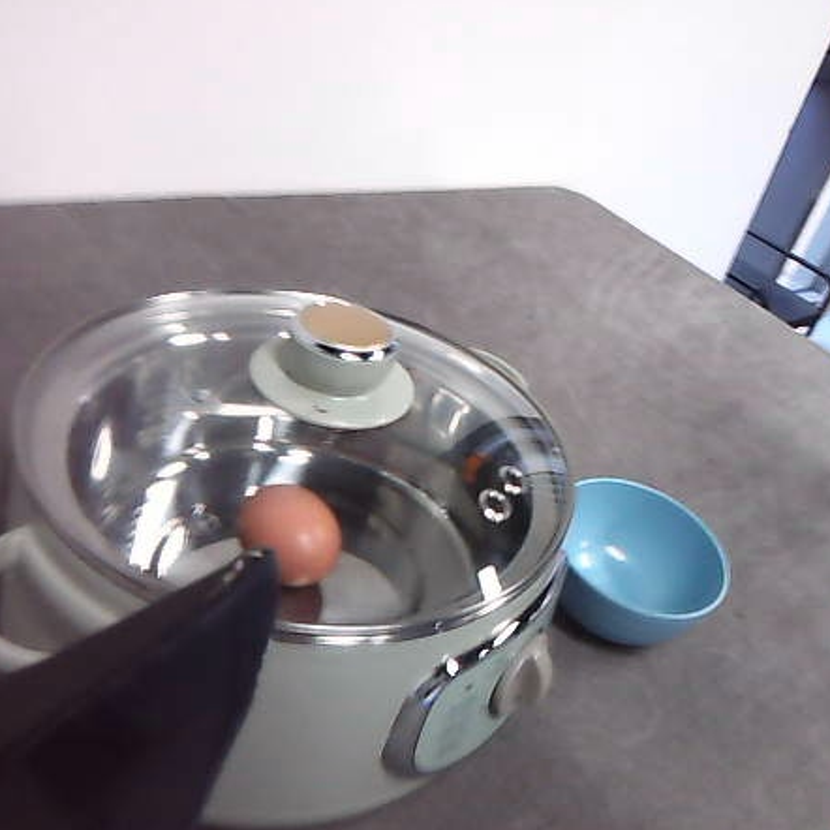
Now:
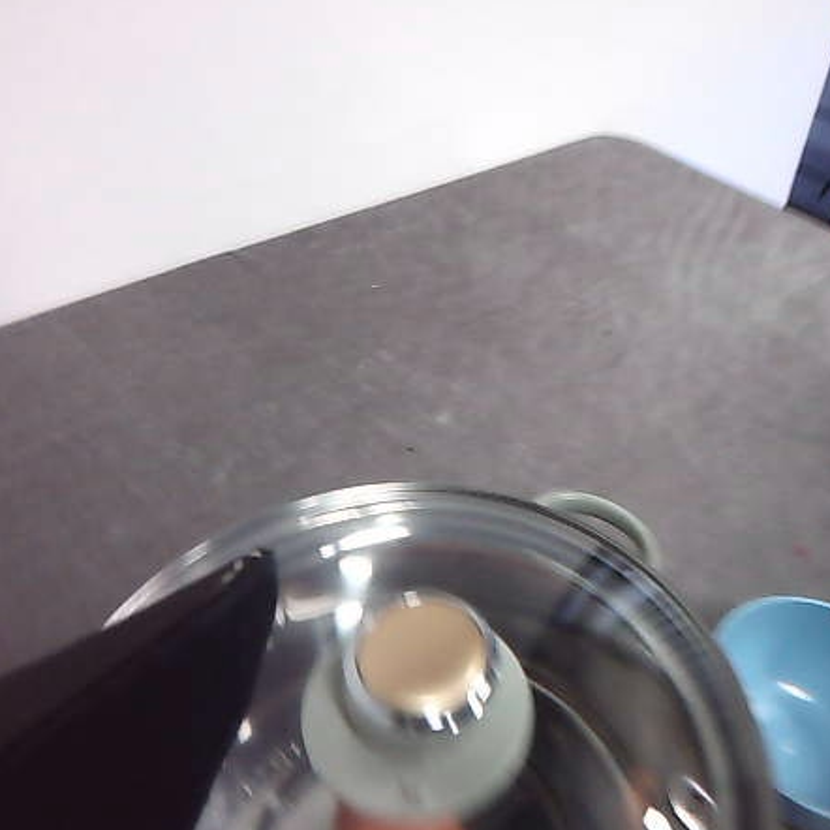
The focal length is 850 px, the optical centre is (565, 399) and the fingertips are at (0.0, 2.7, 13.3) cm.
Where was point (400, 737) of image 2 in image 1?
[321, 367]
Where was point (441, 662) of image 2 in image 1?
[358, 333]
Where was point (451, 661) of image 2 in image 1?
[365, 334]
